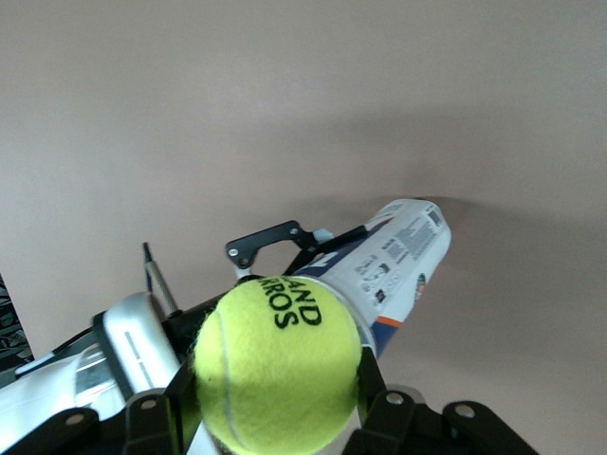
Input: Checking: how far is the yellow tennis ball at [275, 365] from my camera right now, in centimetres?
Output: It's about 12.7 cm away.
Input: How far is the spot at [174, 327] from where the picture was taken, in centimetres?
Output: Around 23.8 cm.
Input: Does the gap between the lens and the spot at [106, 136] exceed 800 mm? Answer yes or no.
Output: No.
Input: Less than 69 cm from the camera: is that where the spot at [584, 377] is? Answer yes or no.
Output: Yes.
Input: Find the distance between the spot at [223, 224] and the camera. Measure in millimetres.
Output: That's 503 mm.
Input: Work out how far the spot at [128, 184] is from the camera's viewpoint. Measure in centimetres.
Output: Depth: 58.2 cm.
